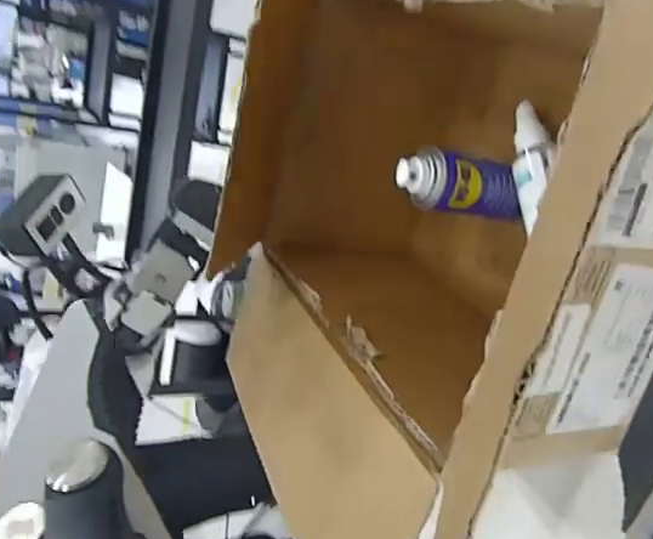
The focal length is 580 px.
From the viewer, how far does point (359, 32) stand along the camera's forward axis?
0.47 m

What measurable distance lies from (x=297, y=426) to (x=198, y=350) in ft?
4.33

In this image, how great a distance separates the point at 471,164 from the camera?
0.42m

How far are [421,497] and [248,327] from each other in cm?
27.0

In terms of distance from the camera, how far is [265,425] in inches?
18.40

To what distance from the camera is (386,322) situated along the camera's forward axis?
42.8 cm

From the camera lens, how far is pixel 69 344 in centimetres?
11.0

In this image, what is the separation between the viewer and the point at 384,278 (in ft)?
1.66

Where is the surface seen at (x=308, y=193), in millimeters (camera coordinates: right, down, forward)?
(-17, -59, 520)

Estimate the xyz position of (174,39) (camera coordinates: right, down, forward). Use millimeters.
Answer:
(-258, -375, 1013)

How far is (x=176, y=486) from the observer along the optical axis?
104.7 centimetres

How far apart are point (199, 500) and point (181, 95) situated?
2.206ft

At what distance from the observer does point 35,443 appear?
0.309 feet

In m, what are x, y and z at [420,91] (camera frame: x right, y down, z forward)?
(0.081, -0.151, 0.512)

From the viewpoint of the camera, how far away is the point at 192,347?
169.3 cm

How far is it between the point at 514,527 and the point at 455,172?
0.29m
